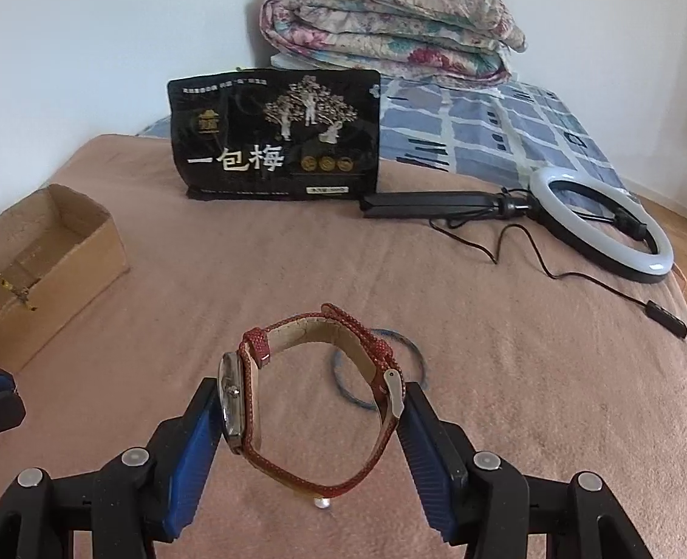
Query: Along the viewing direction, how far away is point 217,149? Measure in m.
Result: Roughly 0.384 m.
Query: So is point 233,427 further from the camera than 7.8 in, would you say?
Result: No.
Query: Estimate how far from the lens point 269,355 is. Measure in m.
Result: 0.118 m.
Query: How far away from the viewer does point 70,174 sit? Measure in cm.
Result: That's 46.8 cm.
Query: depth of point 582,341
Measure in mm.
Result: 292 mm.
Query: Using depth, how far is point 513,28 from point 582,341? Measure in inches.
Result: The distance is about 34.9 in.
